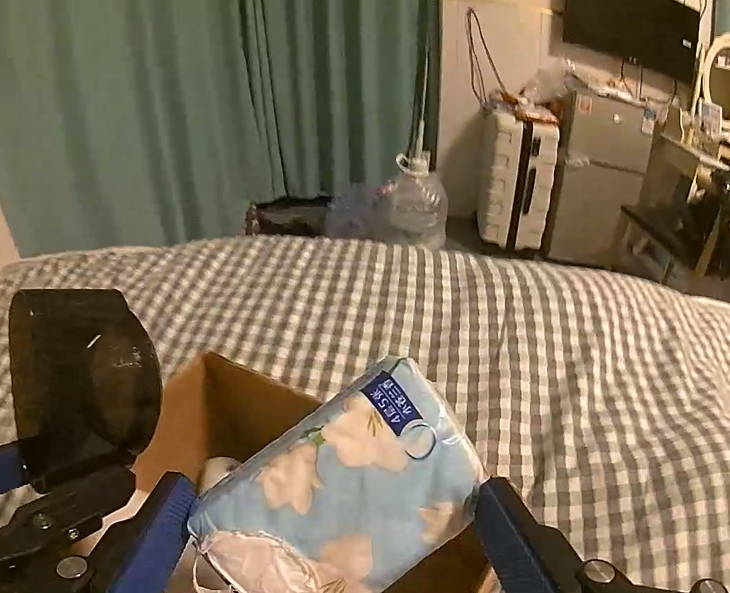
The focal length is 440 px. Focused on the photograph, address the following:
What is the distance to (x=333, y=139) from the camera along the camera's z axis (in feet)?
7.099

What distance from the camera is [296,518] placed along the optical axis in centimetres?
9.3

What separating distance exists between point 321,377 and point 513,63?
2.004 meters

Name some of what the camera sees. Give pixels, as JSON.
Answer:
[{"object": "blue tissue pack", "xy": [345, 497]}]

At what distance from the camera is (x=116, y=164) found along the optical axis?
3.863 feet

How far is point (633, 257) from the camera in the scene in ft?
5.215

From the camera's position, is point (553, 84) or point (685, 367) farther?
point (553, 84)

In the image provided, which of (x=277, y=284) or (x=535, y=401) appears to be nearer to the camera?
(x=535, y=401)

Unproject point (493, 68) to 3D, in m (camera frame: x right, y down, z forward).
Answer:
(0.618, -1.108, 1.839)

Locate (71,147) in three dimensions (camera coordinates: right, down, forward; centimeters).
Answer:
(-80.2, -45.7, 98.2)

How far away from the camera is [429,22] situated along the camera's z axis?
1.786 m

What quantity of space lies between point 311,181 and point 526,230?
3.818 feet

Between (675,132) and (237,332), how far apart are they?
217.5 cm

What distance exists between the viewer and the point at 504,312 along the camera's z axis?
43.4 centimetres

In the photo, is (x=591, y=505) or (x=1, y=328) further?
(x=1, y=328)

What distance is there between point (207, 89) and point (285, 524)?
1941 millimetres

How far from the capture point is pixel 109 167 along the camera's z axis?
1138 mm

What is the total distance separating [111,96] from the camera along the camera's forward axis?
3.628ft
